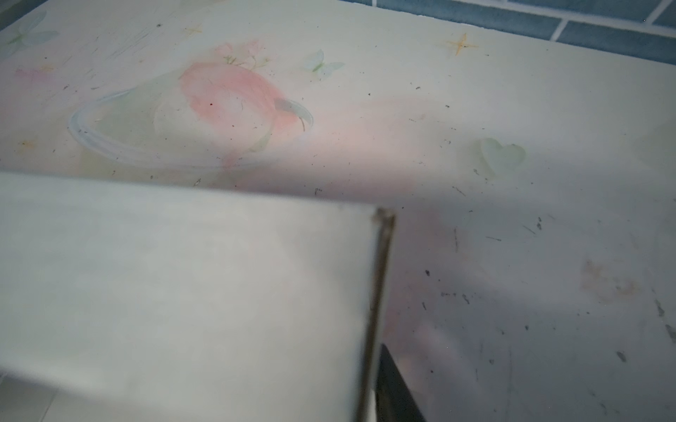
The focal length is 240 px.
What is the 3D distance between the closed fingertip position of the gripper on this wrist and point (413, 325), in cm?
7.1

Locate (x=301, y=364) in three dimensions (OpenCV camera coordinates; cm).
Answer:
(-2.2, 6.8, 12.1)

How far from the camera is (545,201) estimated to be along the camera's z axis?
0.174 metres

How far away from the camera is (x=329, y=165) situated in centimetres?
20.6

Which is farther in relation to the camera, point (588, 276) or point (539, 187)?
point (539, 187)

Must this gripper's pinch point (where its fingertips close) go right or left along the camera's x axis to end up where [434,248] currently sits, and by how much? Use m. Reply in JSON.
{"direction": "right", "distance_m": 0.065}

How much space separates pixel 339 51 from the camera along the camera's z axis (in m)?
0.269

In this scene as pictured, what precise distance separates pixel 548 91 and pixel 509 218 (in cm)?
13.6

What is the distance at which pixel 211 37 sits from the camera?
1.003 ft

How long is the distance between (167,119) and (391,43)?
0.254 m

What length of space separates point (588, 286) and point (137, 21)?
22.71 inches

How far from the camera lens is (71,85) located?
0.292m

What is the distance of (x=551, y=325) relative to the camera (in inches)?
5.60

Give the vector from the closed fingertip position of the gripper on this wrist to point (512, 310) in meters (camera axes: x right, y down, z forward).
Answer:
(0.105, 0.001, 0.053)

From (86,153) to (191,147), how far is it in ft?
0.371

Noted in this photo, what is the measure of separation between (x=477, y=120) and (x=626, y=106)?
12.1cm

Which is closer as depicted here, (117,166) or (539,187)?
(539,187)

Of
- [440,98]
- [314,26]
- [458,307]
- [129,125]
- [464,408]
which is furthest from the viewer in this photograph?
[314,26]

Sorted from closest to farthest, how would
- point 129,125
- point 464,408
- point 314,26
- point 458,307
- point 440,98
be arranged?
point 464,408 < point 458,307 < point 440,98 < point 129,125 < point 314,26

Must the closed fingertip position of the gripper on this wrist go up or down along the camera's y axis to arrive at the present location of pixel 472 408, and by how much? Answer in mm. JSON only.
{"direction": "down", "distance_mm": 45}

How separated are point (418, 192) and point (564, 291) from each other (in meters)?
0.108

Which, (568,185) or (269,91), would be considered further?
(269,91)

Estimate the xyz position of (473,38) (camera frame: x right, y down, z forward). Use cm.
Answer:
(13.8, -18.3, 25.5)

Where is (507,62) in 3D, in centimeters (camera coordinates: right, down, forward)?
(16.2, -14.8, 23.6)

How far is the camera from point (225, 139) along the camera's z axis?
23.0 cm

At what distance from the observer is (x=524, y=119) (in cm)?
20.7

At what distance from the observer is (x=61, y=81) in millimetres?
298
